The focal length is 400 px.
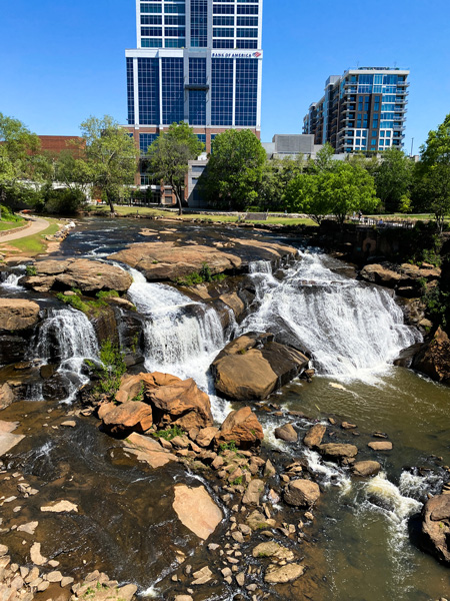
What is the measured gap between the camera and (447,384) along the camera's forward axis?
18.0m

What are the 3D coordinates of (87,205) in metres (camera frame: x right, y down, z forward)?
(-21.42, -14.72, 62.03)

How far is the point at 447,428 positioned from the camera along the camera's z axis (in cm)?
1423

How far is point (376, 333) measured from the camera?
867 inches

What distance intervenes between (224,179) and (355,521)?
63.9 metres

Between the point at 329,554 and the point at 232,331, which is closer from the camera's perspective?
the point at 329,554

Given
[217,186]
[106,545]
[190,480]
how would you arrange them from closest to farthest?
[106,545], [190,480], [217,186]

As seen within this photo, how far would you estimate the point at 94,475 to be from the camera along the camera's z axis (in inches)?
401

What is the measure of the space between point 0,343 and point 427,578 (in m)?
15.2

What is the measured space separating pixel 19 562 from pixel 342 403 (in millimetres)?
11942

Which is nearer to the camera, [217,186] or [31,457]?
[31,457]

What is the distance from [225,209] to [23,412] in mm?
60628

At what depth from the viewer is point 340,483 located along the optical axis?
1101 centimetres

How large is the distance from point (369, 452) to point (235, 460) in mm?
4427

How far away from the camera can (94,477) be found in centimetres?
1011

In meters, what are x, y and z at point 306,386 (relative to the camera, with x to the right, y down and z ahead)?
(3.52, 3.70, 17.22)

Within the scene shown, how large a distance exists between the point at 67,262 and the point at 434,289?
70.9 ft

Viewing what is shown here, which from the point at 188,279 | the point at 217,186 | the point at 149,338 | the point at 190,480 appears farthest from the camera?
the point at 217,186

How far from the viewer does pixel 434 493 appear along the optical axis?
10703mm

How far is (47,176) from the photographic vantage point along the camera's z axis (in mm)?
64688

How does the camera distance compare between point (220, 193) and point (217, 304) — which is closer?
point (217, 304)

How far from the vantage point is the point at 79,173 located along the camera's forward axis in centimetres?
5119

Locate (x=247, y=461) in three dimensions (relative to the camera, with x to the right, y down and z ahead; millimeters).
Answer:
(647, 4617, 11453)
